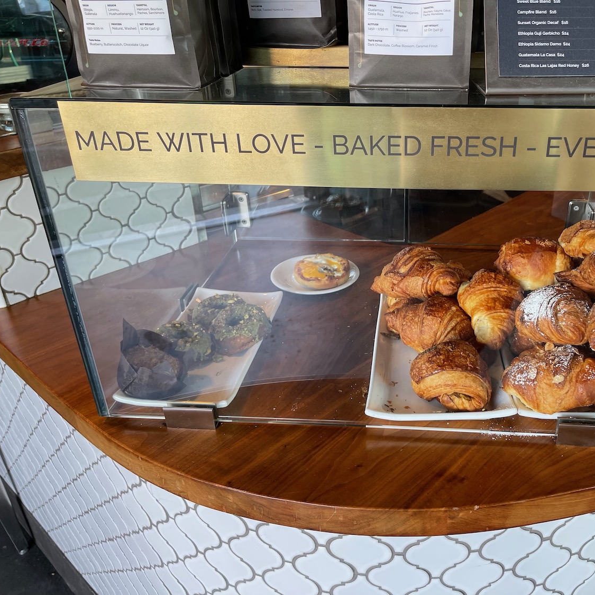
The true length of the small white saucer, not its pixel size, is 12.9 cm.
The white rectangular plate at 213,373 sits 108.2 cm from the camera.
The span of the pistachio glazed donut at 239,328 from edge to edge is 8.2 cm.
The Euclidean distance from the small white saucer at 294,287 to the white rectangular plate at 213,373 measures 17.7 cm.
